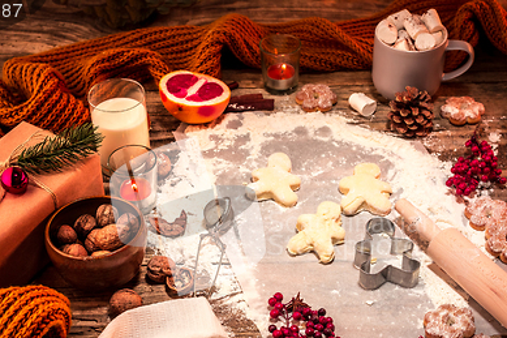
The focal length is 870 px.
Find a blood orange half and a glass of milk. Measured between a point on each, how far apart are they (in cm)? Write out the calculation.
Blood orange half: at (193, 97), depth ≈ 113.4 cm
Glass of milk: at (119, 115), depth ≈ 105.5 cm
Gap across the image ≈ 9.0 cm
Depth gap = 113.4 − 105.5 = 7.9 cm
Total distance = √(gap across the image² + depth gap²) = √(9.0² + 7.9²) = 12.0 cm
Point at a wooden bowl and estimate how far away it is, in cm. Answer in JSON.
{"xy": [103, 264], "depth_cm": 92.2}
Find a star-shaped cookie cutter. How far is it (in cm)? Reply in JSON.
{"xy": [374, 251], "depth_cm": 101.8}
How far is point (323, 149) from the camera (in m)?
1.132
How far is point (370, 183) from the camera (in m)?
1.064
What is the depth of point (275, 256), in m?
1.009
